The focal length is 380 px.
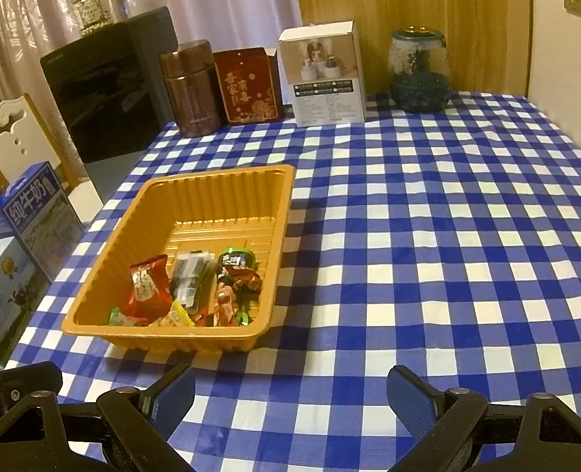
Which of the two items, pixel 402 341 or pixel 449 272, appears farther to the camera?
pixel 449 272

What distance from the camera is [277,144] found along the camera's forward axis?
2.264 ft

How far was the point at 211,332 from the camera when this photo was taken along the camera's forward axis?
30.0 cm

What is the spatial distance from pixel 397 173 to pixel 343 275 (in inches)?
8.77

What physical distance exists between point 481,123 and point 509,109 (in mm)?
124

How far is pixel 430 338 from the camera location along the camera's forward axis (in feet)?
1.08

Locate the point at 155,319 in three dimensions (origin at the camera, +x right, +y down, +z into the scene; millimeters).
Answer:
(-145, 87, 386)

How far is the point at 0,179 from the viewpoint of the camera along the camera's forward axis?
114.4 cm

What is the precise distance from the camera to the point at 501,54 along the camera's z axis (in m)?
0.70

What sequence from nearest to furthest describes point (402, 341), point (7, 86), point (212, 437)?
point (212, 437), point (402, 341), point (7, 86)

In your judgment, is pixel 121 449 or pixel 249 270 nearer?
pixel 121 449

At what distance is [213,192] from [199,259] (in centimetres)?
11.8

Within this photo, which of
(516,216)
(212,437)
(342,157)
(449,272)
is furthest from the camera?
(342,157)

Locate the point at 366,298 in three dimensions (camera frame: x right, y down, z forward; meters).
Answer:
(0.077, 0.063, 0.383)

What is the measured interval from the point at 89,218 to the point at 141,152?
13.79 inches

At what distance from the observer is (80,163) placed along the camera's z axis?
2020 millimetres

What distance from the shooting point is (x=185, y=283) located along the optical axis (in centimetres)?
40.6

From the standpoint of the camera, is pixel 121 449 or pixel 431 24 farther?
pixel 431 24

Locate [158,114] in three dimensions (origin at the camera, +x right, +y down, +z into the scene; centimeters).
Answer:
(-35.5, -33.7, 96.6)

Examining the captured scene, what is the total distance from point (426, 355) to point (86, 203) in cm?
133.1

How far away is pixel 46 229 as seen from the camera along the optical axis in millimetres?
909

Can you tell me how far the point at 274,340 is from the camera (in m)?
0.36

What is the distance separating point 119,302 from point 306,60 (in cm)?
51.4
